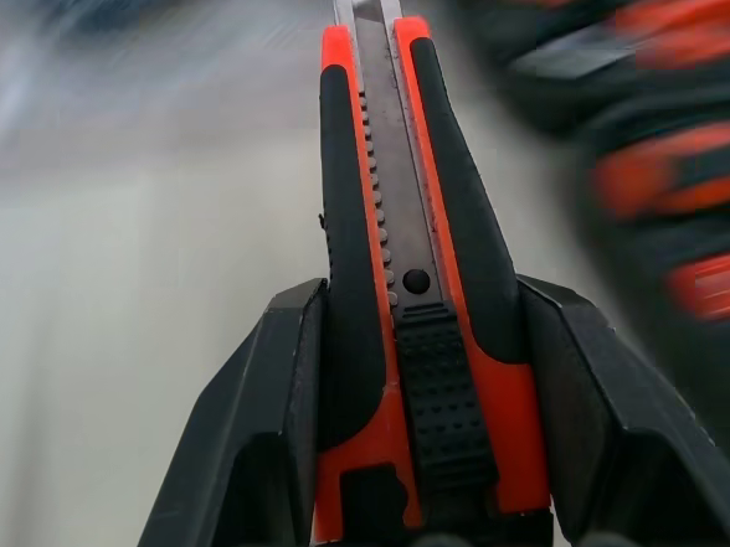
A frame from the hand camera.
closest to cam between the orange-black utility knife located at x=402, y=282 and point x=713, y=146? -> The orange-black utility knife located at x=402, y=282
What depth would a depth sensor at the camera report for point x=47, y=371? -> 15.4 centimetres
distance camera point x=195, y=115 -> 23.1 centimetres
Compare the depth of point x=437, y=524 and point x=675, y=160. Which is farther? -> Point x=675, y=160
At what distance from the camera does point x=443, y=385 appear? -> 7.8 centimetres
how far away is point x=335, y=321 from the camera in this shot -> 8.6 centimetres
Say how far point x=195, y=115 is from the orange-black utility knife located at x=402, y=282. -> 18.0 centimetres
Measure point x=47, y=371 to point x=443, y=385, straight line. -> 13.6 centimetres
